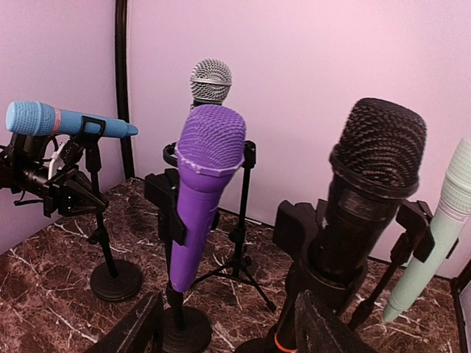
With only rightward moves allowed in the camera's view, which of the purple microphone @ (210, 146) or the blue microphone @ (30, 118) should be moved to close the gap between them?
the blue microphone
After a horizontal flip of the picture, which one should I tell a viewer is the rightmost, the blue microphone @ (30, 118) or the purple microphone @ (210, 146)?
the blue microphone
